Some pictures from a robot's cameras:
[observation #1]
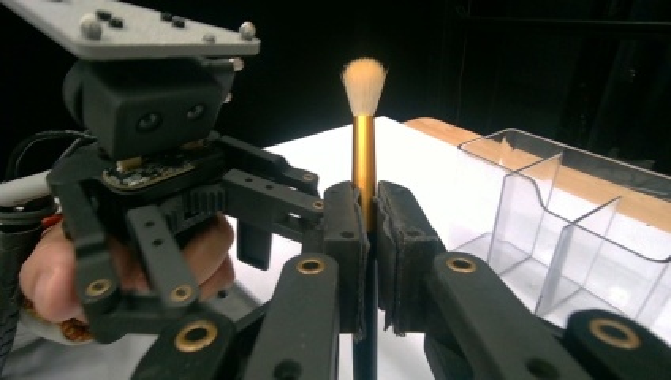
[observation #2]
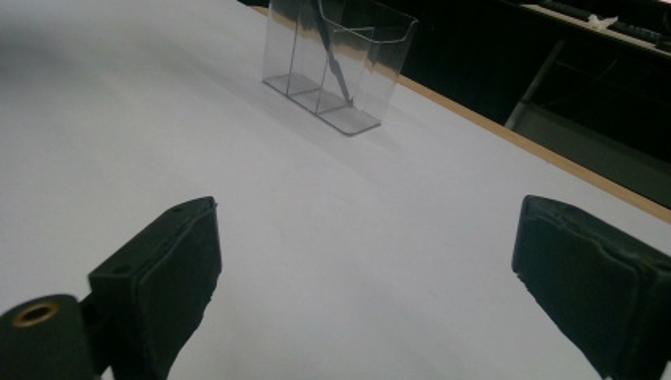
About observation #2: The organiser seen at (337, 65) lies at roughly 29.0 cm from the camera.
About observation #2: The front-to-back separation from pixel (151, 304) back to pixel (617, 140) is 135.3 cm.
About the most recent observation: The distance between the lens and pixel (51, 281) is 15.1 cm.
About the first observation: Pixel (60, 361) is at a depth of 22.8 cm.
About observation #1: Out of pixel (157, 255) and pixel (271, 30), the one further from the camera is pixel (271, 30).
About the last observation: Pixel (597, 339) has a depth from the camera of 6.8 cm.
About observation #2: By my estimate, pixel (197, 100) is 30.2 cm from the camera.
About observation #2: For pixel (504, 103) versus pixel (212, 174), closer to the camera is pixel (212, 174).
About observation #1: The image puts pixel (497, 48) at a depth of 128.9 cm.
